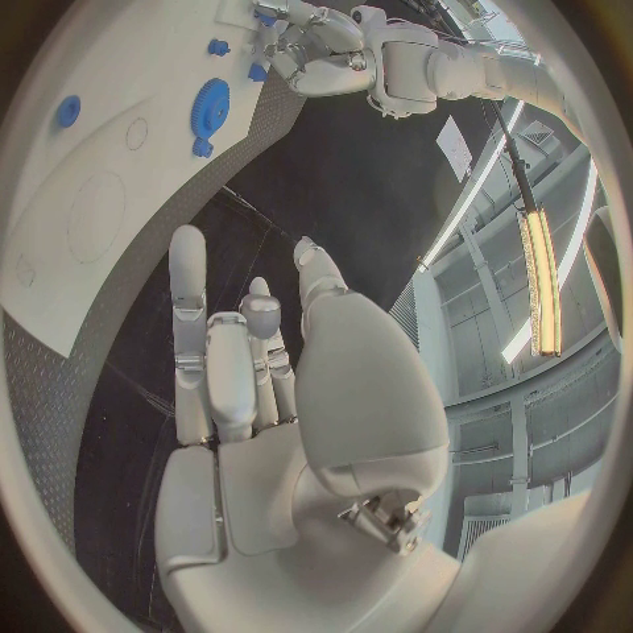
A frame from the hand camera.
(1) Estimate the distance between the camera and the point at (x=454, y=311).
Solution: 245.7 cm
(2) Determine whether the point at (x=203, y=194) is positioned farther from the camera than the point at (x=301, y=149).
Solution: no
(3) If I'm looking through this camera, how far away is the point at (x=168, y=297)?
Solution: 57.1 cm
